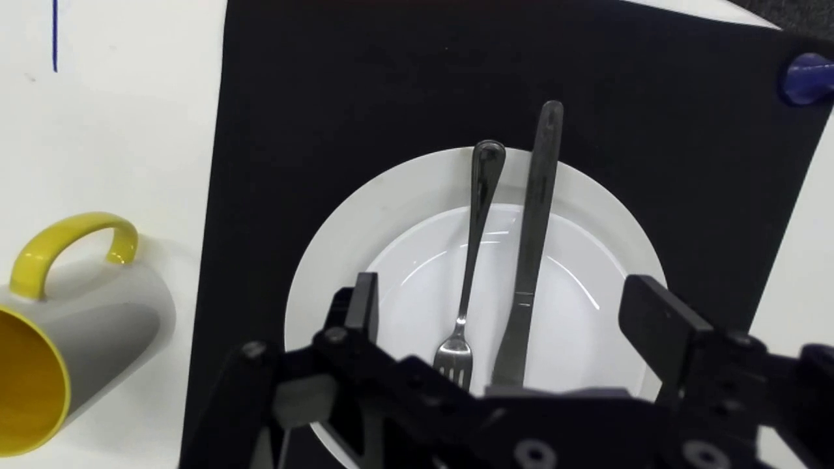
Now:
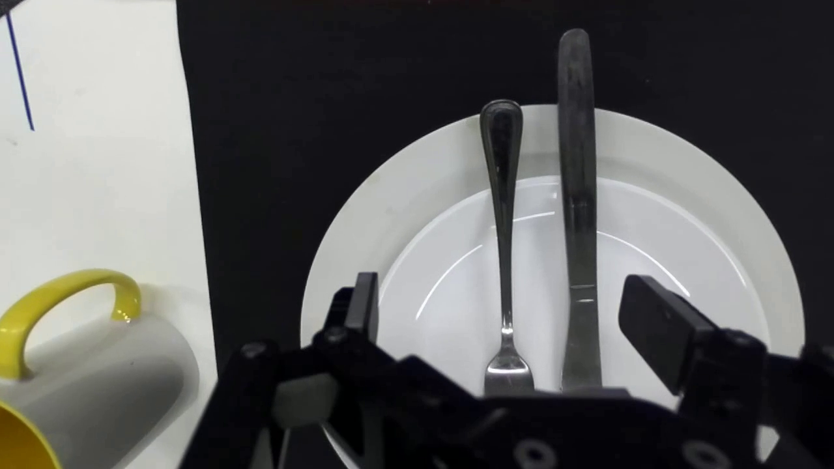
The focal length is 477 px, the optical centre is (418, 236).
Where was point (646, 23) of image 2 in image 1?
[602, 104]
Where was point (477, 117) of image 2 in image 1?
[470, 149]
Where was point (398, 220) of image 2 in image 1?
[389, 217]
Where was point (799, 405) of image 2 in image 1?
on the gripper
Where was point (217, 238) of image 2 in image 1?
[220, 205]
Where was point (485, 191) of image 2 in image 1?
[465, 207]
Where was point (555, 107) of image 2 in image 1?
[529, 153]
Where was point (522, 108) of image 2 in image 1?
[506, 149]
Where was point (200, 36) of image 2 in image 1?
[242, 28]
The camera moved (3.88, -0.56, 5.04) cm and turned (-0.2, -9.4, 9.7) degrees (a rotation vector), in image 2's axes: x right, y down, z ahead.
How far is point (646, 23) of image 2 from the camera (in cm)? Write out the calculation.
Same point in image 1: (602, 104)
Lens distortion: small
With the camera's turn undone = (602, 104) rotated by (0.2, 9.4, -9.7) degrees = (671, 53)
Shift in y = 53 − 23 = 30 px
Pixels from centre = 53 − 236 = -183 px
Depth = (focal length × move down − pixels from centre × move ahead) ÷ shift = (477 × (-0.56) − (-183) × 5.04) ÷ 30 = (-267.12 − (-922.32)) ÷ 30 = 655.2 ÷ 30 = 21.8 cm
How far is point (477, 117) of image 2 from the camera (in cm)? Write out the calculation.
Same point in image 1: (470, 149)
Lens distortion: small
With the camera's turn undone = (470, 149) rotated by (0.2, 9.4, -9.7) degrees = (535, 130)
Shift in x = 535 − 477 = 58 px
Pixels from centre = 535 − 418 = 117 px
Depth = (focal length × move right − pixels from centre × move ahead) ÷ shift = (477 × 3.88 − 117 × 5.04) ÷ 58 = (1850.76 − 589.68) ÷ 58 = 1261.08 ÷ 58 = 21.7 cm
